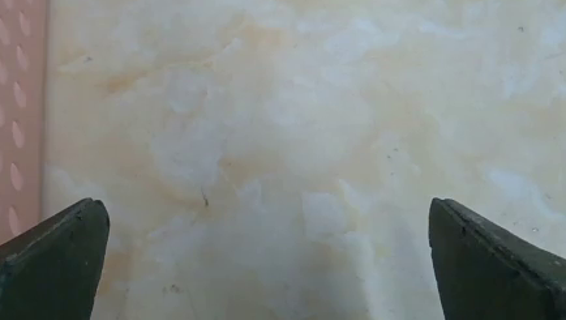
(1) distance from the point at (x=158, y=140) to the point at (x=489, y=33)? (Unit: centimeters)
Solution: Roughly 13.2 cm.
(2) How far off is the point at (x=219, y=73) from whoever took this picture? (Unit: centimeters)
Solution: Roughly 21.3 cm.
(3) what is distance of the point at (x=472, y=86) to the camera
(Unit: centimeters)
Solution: Roughly 20.8 cm.
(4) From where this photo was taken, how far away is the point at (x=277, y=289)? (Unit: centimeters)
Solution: Roughly 18.1 cm.
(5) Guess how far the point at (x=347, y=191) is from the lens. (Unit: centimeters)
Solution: Roughly 19.4 cm.
